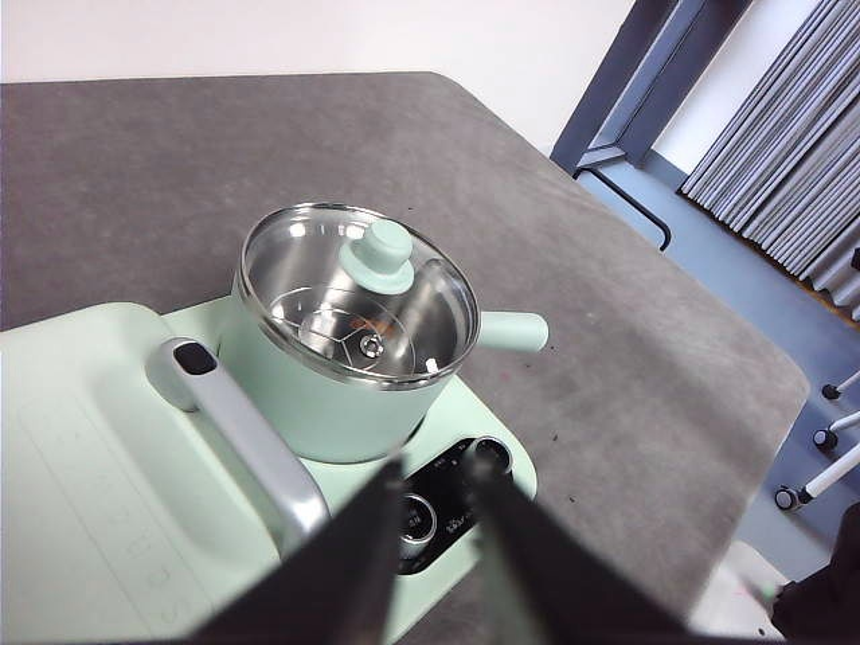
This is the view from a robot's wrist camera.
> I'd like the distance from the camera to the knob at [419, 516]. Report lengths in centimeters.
36.8 cm.
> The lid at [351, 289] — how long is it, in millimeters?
152 mm.
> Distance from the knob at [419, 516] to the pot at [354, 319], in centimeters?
12.6 cm.
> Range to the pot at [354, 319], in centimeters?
37.4 cm.
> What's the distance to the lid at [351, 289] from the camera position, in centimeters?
37.3 cm.
